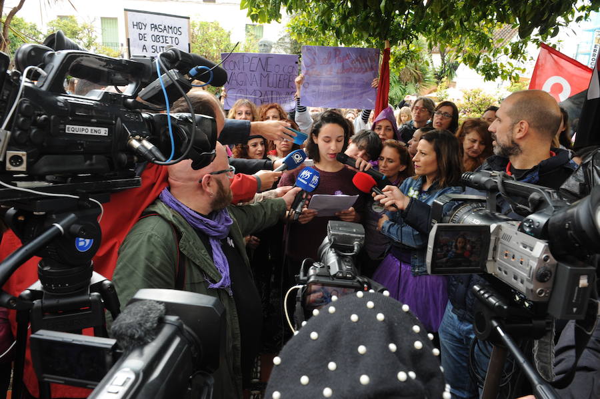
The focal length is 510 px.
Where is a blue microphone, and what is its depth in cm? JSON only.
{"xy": [307, 188], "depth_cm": 219.8}
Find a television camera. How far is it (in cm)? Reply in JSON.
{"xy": [333, 270], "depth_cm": 126.0}
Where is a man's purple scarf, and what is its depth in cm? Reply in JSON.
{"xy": [209, 230], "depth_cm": 160.5}
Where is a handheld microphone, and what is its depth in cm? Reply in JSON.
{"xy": [370, 172], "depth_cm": 216.6}
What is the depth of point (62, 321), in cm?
109.4
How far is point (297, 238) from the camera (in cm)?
236.6
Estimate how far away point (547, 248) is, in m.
1.156
